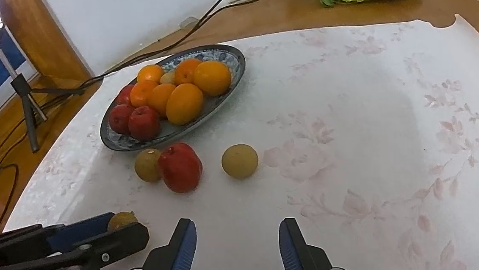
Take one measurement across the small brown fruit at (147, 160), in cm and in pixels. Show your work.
Physical size: about 2.5 cm
Endpoints: (147, 149), (147, 181)
Apparent size = 181 - 149 = 32 px
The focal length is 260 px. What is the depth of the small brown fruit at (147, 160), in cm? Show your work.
Distance = focal length * physical size / apparent size = 260 * 2.5 / 32 = 20.3 cm
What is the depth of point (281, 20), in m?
0.354
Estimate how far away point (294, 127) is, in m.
0.196
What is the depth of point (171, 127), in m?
0.240
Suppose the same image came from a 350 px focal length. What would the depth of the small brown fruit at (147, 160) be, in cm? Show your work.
Distance = focal length * physical size / apparent size = 350 * 2.5 / 32 = 27.3 cm
